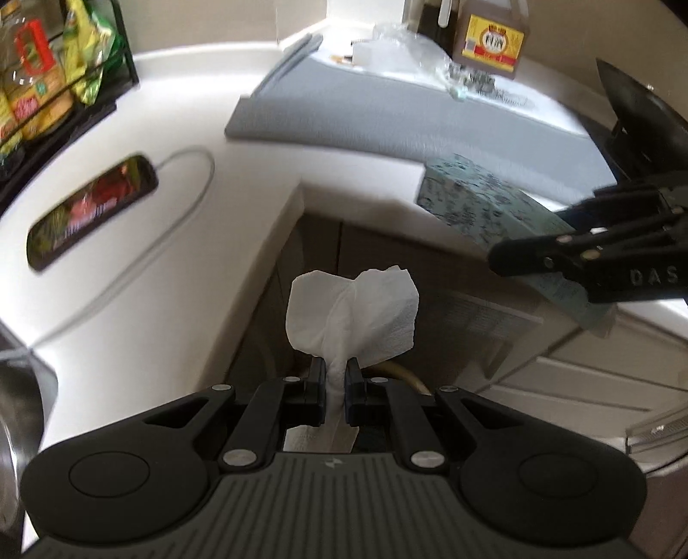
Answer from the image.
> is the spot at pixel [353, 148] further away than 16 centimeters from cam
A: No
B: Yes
B
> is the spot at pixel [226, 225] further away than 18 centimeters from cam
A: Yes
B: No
A
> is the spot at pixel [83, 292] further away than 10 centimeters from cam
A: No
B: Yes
B
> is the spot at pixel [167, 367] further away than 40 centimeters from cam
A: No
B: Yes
A
